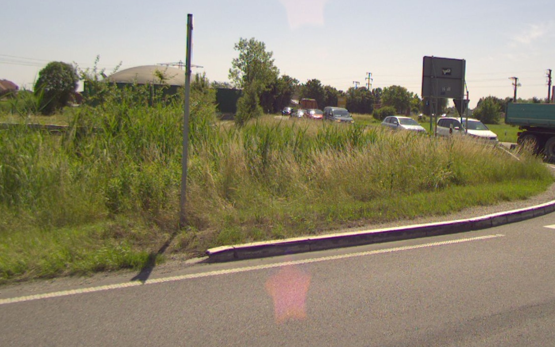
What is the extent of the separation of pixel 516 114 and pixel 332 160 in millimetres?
15217

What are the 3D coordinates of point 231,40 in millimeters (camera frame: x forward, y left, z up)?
(67332, 6155, 17469)

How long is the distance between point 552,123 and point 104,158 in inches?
760

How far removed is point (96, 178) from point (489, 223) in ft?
20.6

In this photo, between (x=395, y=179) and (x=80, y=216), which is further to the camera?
(x=395, y=179)

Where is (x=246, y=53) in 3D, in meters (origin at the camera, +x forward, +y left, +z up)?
(68.36, 4.14, 15.90)

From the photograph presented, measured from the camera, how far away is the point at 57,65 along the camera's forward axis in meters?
73.1

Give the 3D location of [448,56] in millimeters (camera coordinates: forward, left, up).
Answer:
(20245, -7235, 4706)

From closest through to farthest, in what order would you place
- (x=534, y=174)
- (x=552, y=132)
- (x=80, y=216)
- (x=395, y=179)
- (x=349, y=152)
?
(x=80, y=216) < (x=395, y=179) < (x=349, y=152) < (x=534, y=174) < (x=552, y=132)

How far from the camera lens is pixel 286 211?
699 centimetres

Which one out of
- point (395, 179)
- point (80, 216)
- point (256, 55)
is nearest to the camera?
point (80, 216)

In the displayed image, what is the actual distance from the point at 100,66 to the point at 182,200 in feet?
41.8

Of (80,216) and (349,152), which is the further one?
(349,152)

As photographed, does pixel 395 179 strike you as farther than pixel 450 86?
No

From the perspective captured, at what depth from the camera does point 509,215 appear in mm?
8383

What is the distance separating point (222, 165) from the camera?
29.3ft

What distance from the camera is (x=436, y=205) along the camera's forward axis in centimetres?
821

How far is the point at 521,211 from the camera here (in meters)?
8.63

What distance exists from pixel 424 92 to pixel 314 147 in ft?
32.3

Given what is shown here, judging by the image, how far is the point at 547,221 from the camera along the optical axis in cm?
806

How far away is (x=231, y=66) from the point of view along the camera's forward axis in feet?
227

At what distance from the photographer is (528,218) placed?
8398 millimetres

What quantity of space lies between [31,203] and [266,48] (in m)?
60.9
